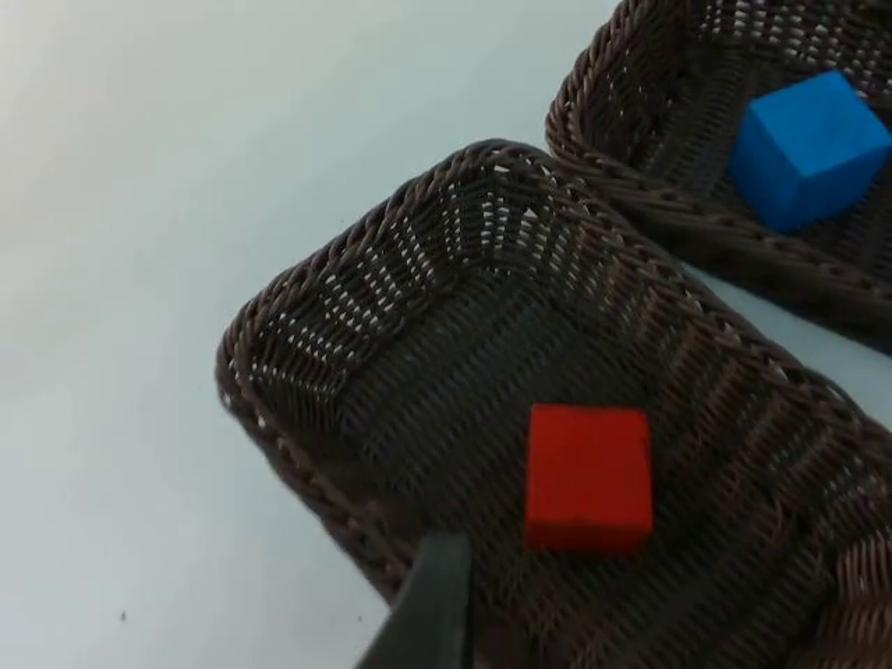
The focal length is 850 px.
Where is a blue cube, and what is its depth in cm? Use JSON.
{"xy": [813, 147], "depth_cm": 39.6}
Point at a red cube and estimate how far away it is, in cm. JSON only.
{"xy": [590, 502], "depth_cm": 33.8}
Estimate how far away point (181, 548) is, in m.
0.40
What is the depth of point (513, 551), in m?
0.38
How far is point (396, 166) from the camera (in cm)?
49.2
